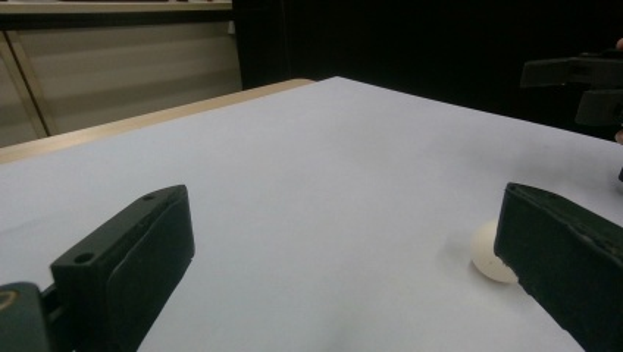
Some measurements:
**Question:** When you look at this photo, can you tell me which of the two, the spot at pixel (313, 38) or the spot at pixel (50, 170), is positioned farther away from the camera that took it?
**Answer:** The spot at pixel (313, 38)

**Question:** How far back from the lens is the spot at pixel (495, 84) (inches)?
**Answer:** About 31.5 in

**Question:** Along the viewing direction, how far away is the spot at pixel (319, 241) (inches)?
**Answer:** About 9.3 in

**Question:** i need the depth for the spot at pixel (447, 68)
Use inches.
**Answer:** About 35.0 in

**Question:** camera to the spot at pixel (196, 250) distance pls
Use inches.
**Answer:** About 8.8 in

